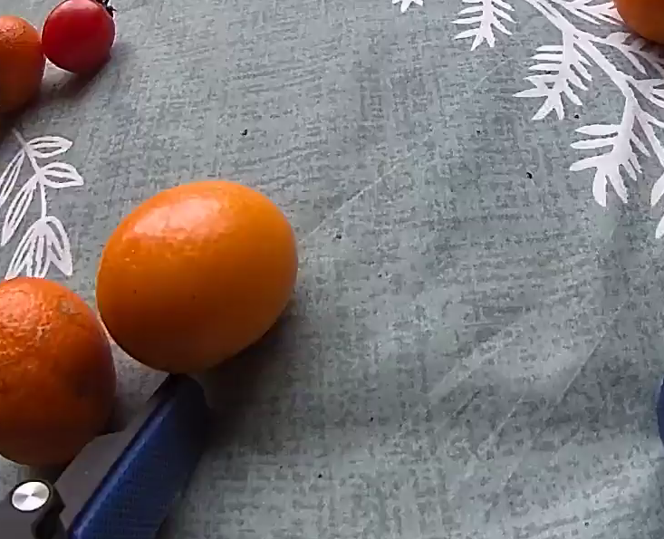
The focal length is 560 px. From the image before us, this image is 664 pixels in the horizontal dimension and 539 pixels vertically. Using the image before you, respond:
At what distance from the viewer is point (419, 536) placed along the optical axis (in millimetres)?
97

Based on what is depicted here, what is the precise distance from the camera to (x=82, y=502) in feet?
0.256

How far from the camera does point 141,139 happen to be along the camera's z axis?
0.165 meters

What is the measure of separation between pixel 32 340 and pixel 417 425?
80mm

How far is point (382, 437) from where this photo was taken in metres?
0.109

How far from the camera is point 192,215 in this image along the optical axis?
10.6 cm

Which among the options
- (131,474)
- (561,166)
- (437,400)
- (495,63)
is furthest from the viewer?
(495,63)

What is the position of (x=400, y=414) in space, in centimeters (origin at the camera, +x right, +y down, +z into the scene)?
(1.3, 3.0, 11.1)

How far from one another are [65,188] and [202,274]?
0.089 m

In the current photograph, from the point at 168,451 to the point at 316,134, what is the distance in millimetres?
92

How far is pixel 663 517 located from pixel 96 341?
0.121 m

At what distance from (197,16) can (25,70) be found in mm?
71

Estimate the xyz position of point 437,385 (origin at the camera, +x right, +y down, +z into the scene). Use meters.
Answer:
(0.021, 0.024, 0.113)

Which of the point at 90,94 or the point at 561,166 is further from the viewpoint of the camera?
the point at 90,94

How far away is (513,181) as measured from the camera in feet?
0.440

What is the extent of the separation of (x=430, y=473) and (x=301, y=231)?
65mm

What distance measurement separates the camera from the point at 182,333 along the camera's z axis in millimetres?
103

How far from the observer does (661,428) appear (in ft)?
0.318

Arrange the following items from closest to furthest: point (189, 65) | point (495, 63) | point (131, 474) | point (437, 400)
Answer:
point (131, 474) < point (437, 400) < point (495, 63) < point (189, 65)

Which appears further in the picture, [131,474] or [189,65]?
[189,65]

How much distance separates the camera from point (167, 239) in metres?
0.104

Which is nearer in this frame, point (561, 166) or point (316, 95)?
point (561, 166)

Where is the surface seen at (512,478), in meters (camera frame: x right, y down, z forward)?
(0.034, 0.042, 0.100)
